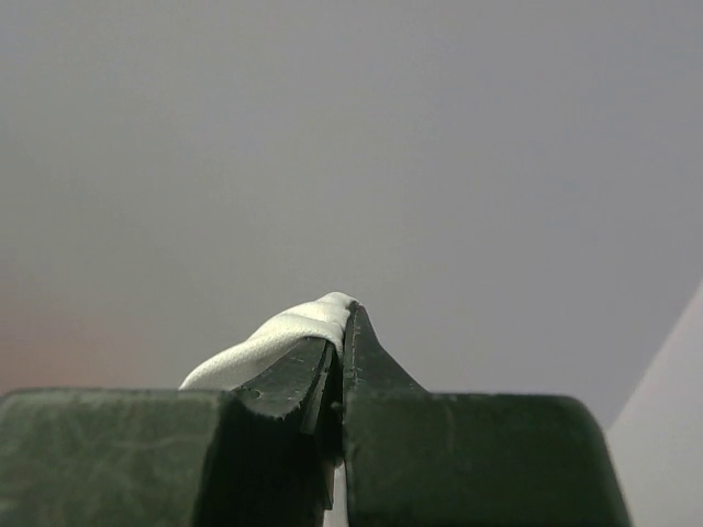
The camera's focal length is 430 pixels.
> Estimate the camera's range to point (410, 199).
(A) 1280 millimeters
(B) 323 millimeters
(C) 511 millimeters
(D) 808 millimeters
(C)
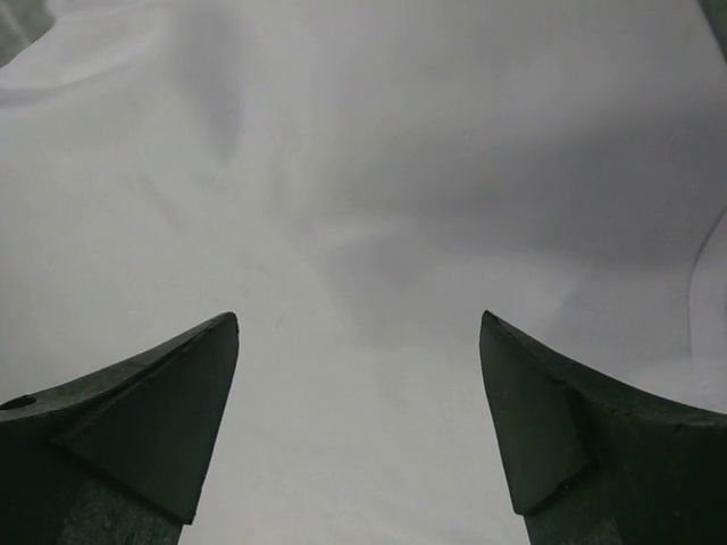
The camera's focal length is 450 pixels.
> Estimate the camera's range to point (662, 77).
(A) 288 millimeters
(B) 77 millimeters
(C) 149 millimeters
(C)
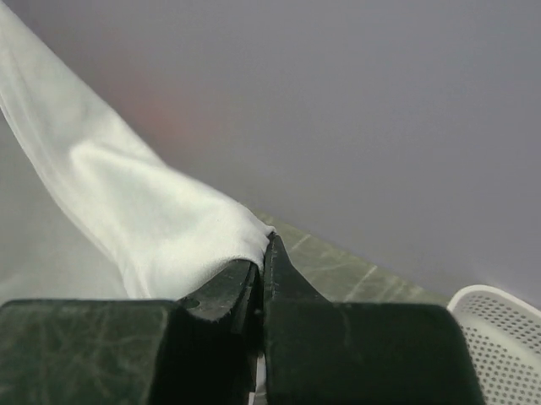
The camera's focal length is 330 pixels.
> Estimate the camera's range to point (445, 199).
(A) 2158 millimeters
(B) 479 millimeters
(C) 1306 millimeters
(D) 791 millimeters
(B)
